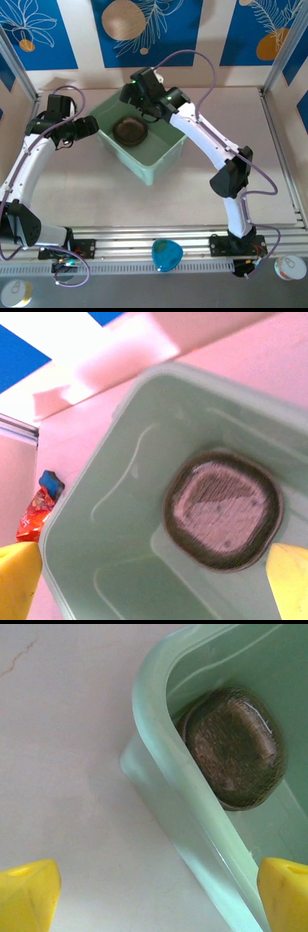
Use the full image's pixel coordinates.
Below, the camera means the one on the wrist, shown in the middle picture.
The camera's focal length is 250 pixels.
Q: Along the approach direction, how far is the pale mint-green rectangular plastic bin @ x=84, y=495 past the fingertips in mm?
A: 167 mm
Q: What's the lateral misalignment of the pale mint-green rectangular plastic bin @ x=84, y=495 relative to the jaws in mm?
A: left: 76 mm
